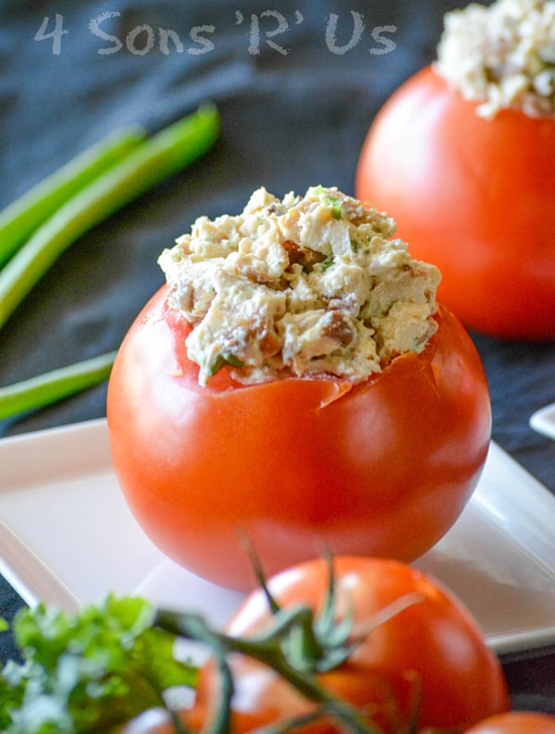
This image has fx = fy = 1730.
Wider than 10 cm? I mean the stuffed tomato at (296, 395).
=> No
